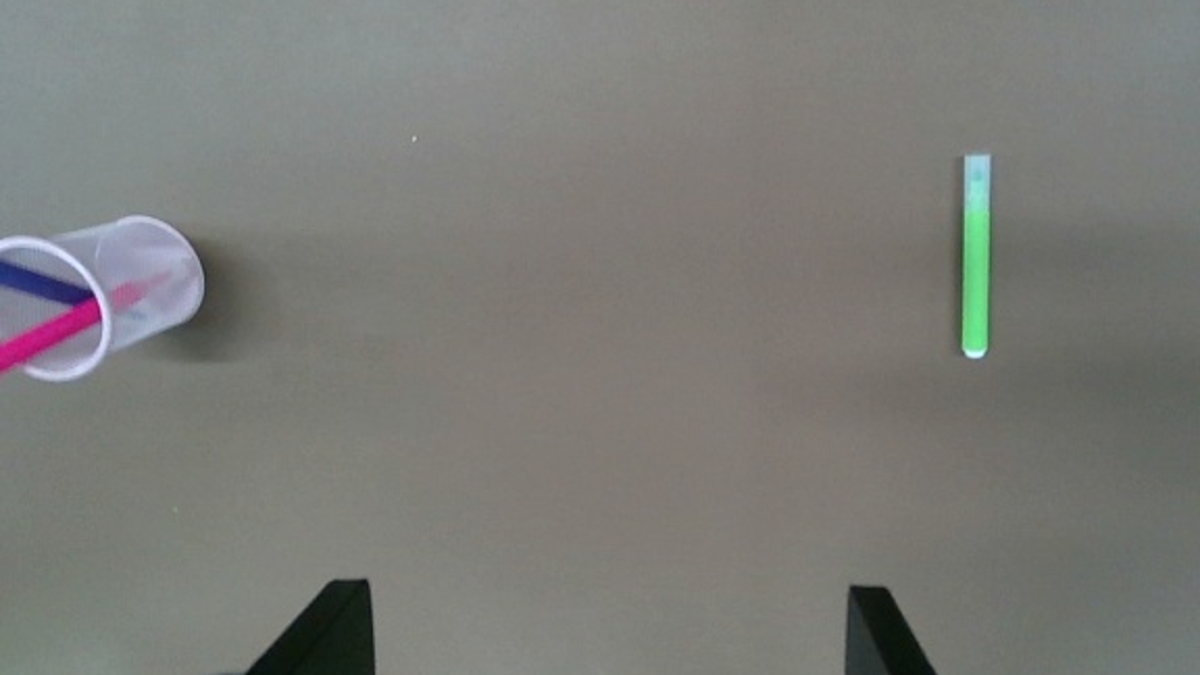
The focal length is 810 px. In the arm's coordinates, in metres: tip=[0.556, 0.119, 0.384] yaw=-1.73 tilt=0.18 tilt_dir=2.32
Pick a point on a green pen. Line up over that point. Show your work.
Green pen: at (980, 161)
Going straight down, the gripper lands at: (714, 251)
Error right in the image ≈ 0.165 m
Error up in the image ≈ 0.059 m
Image right, in the arm's axes = (cos(yaw), sin(yaw)) = (cos(-1.73), sin(-1.73)) = (-0.159, -0.987)
Image up, in the arm's axes = (-sin(yaw), cos(yaw)) = (0.987, -0.159)
Move = error right · image right + error up · image up = 0.165 · (-0.159, -0.987) + 0.059 · (0.987, -0.159) = (0.032, -0.172) m
Goal = tip + move = (0.556, 0.119) + (0.032, -0.172) = (0.588, -0.053) m
Distance to move = √(0.032² + (-0.172)²) = 0.175 m
Lined up to begin with (within 0.02 m)? 0.175 ≥ 0.02, so no
